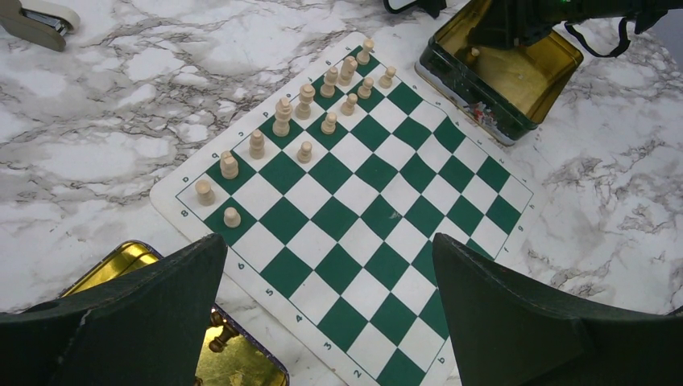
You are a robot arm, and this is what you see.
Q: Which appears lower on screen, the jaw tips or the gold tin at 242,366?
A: The gold tin at 242,366.
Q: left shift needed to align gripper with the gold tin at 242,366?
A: Yes.
